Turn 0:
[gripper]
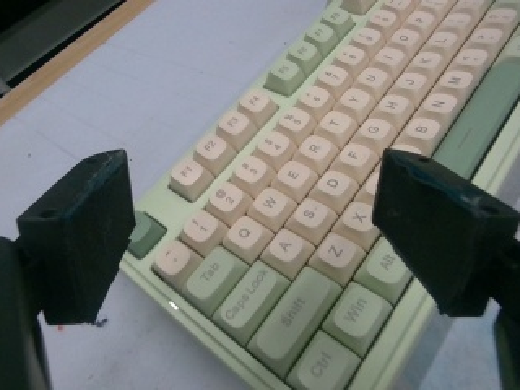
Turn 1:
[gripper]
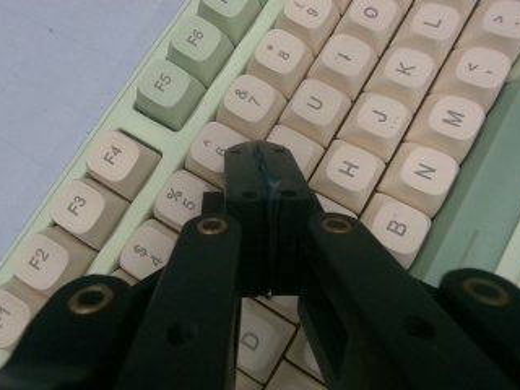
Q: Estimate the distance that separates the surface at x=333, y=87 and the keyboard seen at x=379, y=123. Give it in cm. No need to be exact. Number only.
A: 2
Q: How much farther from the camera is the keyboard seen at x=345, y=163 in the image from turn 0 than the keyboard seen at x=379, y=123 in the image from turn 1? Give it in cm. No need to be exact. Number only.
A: 6
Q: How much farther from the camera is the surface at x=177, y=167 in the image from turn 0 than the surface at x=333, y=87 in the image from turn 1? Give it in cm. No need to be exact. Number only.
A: 6
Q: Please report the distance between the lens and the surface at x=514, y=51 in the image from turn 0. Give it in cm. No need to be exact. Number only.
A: 19
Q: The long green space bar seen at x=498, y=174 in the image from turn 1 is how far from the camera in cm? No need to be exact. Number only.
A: 10
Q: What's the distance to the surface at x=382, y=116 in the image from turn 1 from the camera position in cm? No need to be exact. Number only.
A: 11
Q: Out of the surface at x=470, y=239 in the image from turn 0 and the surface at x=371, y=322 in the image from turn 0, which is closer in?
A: surface at x=470, y=239 in the image from turn 0
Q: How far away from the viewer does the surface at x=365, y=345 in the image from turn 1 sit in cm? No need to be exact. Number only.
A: 6
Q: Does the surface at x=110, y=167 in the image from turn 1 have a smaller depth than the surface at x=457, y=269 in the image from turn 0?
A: no
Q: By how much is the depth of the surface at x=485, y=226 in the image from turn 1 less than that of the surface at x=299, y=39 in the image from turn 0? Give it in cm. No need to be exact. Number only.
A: 12
